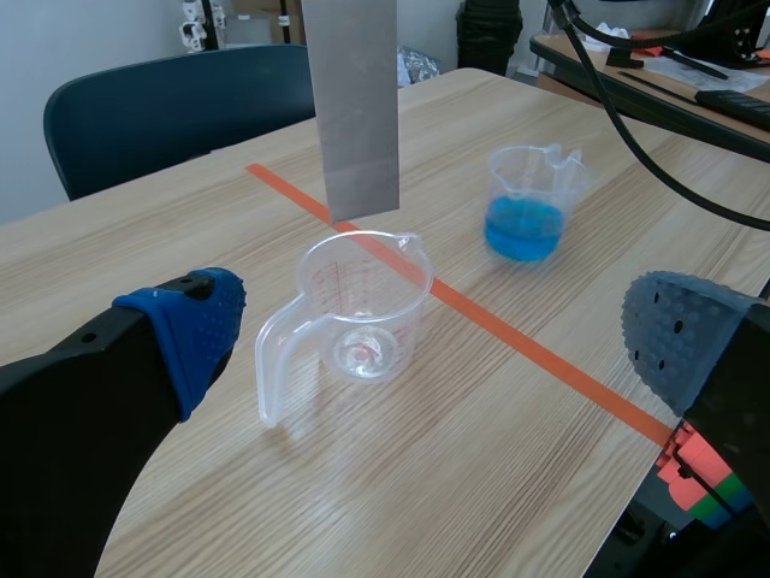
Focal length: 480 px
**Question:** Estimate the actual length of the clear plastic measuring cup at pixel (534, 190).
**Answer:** 0.116 m

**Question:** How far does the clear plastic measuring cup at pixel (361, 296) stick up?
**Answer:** 0.091 m

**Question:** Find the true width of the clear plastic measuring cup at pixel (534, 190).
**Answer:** 0.074 m

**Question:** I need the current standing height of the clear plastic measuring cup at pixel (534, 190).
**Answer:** 0.087 m

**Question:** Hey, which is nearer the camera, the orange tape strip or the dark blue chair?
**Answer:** the orange tape strip

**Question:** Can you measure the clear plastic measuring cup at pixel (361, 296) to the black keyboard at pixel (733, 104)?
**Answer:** 0.713 m

